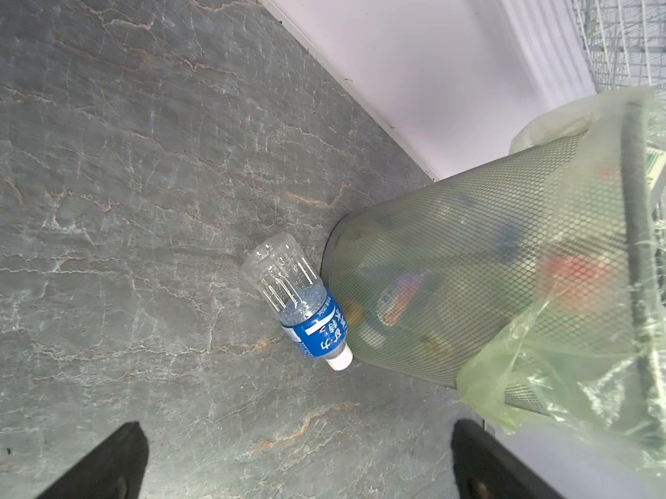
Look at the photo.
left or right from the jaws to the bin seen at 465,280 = Right.
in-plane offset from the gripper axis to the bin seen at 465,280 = Right: 14 cm; down: 4 cm.
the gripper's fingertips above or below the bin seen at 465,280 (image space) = Below.
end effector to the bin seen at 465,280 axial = 16 cm.
